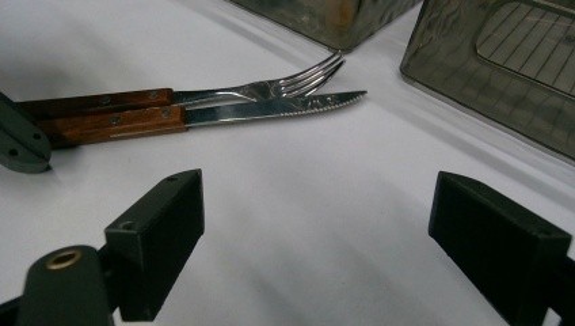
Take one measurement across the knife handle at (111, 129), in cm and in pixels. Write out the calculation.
Real span ≈ 1.5 cm
Opposite edges: (110, 113), (113, 139)
Span in the image = √((113 − 110)² + (139 − 113)²) = 26 px
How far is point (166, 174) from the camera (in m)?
0.15
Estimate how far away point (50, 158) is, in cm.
15.6
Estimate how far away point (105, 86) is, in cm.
19.1
